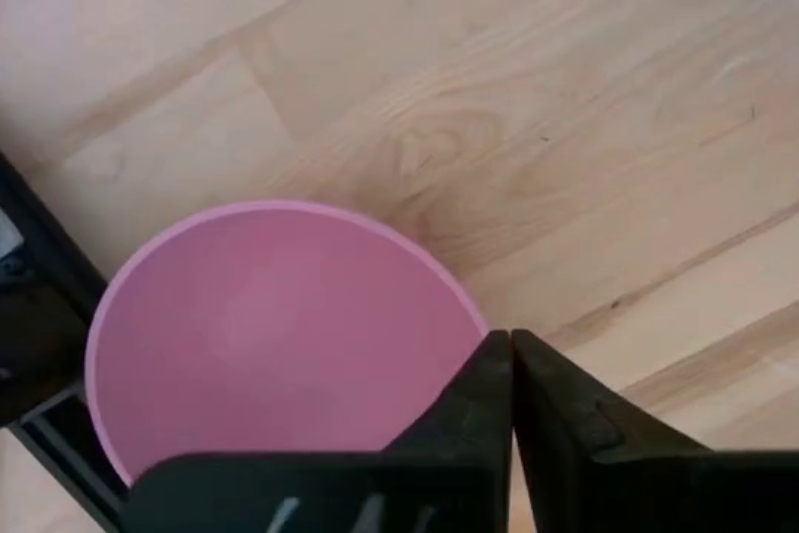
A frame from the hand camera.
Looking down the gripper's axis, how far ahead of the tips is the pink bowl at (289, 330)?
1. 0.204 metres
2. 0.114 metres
2.

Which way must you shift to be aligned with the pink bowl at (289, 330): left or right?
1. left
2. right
1.

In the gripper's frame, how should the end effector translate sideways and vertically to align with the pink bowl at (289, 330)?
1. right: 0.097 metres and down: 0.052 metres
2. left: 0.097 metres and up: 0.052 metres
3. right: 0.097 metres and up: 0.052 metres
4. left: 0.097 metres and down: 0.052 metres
4.

